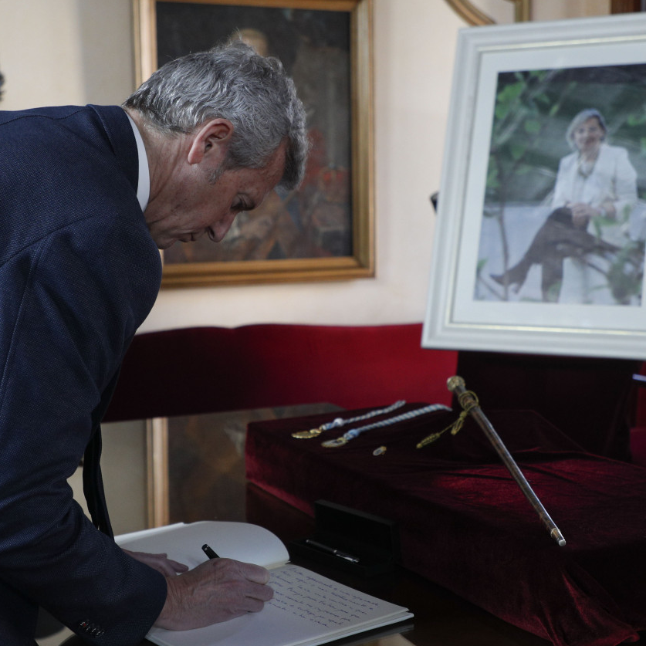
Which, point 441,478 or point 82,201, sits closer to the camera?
point 82,201

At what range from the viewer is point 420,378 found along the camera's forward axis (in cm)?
457

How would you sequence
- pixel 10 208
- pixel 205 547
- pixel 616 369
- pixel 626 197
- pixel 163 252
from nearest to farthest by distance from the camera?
pixel 10 208 < pixel 205 547 < pixel 626 197 < pixel 616 369 < pixel 163 252

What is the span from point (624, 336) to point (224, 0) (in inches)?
110

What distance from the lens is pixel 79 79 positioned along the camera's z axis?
157 inches

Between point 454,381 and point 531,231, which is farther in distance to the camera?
point 531,231

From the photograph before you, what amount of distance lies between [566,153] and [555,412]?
1168 millimetres

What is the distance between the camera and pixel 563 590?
119 cm

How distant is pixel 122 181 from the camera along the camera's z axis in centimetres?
112

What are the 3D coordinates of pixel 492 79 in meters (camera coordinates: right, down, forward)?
(0.47, -0.67, 2.39)

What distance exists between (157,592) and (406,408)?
3.62 feet

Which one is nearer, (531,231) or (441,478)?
(441,478)

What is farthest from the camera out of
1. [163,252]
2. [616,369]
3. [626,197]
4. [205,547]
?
[163,252]

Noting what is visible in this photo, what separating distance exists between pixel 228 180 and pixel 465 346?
1071 millimetres

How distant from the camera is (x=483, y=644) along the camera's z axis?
1.19 metres

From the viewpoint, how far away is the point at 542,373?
10.7 ft

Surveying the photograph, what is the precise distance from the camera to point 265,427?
1.99 meters

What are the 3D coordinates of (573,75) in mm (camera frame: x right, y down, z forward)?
(674, -668, 2347)

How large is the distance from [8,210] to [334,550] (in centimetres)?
80

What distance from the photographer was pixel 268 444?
1.92 m

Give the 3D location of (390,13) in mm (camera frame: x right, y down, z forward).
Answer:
(342, -1575, 4444)

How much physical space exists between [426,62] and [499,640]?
380 centimetres

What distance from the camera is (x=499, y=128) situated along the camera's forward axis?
2397 mm
